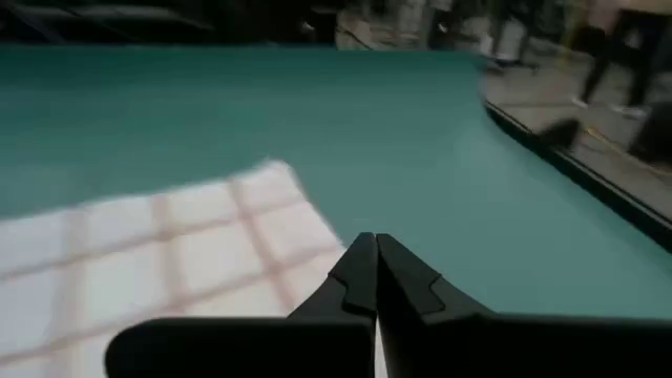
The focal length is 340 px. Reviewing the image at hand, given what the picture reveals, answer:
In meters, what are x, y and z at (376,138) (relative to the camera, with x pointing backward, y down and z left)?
(-0.386, -0.059, -0.042)

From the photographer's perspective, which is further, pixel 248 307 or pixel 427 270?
pixel 248 307

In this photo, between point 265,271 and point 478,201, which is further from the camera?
point 478,201

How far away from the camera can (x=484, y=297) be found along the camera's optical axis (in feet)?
0.750

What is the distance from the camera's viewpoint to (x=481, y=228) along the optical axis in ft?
0.942

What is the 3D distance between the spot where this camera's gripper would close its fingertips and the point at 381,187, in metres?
0.211

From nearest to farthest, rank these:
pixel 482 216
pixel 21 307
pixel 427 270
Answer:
1. pixel 427 270
2. pixel 21 307
3. pixel 482 216

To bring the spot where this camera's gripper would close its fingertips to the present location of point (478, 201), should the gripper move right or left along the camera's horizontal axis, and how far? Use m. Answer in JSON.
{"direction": "right", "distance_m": 0.119}

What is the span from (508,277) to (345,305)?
0.224 meters

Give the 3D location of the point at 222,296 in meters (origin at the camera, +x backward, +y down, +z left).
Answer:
(-0.209, 0.065, 0.072)

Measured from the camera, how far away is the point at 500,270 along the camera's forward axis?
0.251m

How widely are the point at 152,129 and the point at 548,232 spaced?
394 mm

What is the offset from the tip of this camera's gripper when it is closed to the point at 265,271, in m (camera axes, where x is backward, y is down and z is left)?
(-0.118, 0.035, 0.059)

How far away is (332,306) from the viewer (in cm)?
6.2

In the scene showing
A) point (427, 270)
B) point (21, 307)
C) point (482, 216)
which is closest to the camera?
point (427, 270)

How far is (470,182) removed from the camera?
0.341m

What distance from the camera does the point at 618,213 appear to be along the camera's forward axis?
12.42 inches

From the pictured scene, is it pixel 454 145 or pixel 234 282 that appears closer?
pixel 234 282

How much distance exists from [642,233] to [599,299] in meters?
0.115

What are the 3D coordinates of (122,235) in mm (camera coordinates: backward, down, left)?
(-240, 32, 153)

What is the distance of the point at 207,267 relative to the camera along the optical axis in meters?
0.226

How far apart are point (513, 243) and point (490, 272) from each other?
0.045 meters

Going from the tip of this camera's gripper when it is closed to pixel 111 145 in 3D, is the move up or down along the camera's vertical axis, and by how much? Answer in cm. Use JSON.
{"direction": "up", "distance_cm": 6.2}

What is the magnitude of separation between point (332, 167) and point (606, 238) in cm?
24.7

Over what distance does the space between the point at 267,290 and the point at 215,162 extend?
6.16 inches

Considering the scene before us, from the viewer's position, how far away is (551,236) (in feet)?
0.941

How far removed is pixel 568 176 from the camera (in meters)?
0.364
